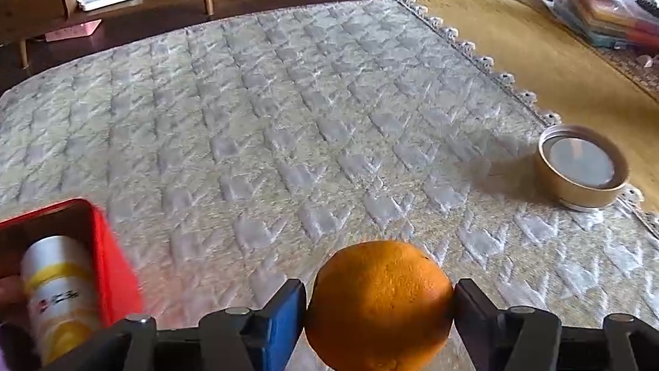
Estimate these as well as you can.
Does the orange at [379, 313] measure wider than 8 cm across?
no
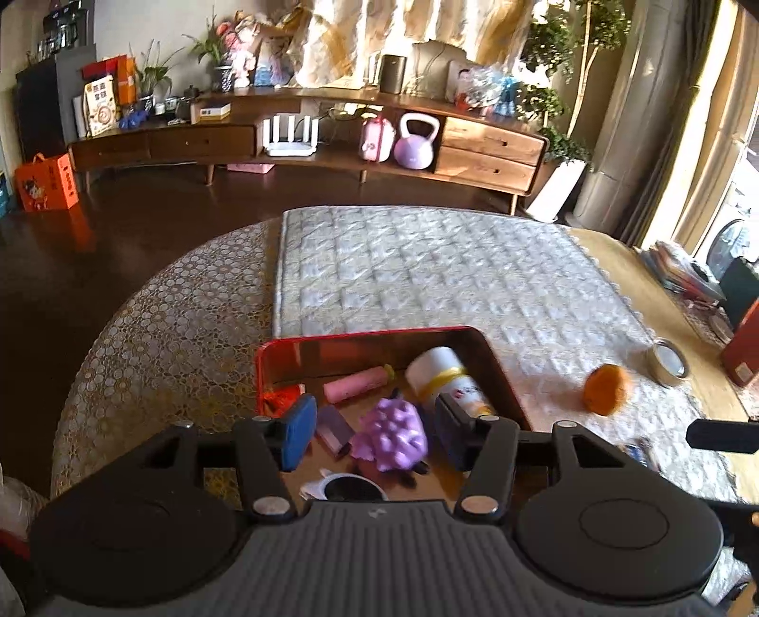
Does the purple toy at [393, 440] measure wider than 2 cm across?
yes
